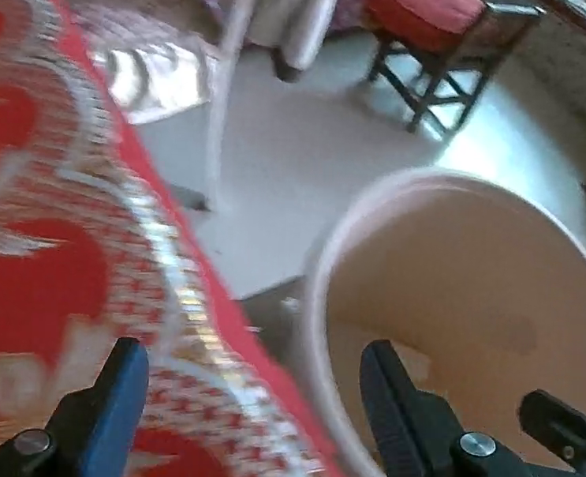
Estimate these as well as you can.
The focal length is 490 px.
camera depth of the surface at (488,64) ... 53.3 inches
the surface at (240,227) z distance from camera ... 44.4 inches
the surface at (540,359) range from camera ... 15.5 inches
